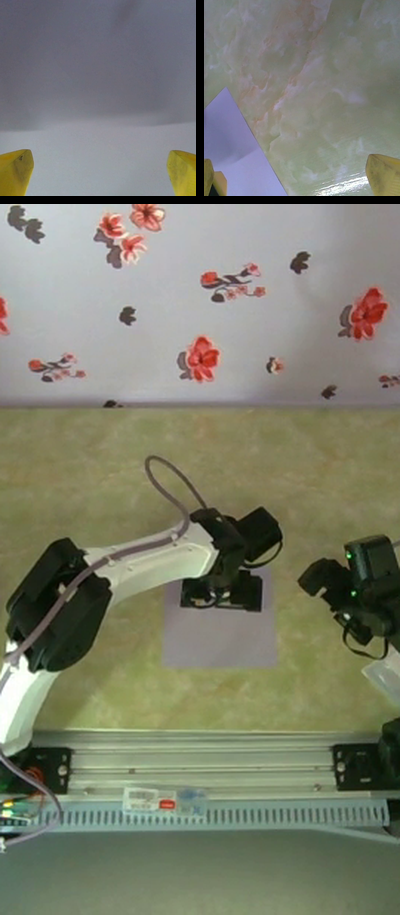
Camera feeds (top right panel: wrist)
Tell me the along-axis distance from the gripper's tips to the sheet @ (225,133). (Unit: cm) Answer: The approach depth from the fingertips to the sheet @ (225,133) is about 11.3 centimetres.
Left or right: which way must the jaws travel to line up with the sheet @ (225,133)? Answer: Horizontally, the sheet @ (225,133) is offset from the gripper to the left.
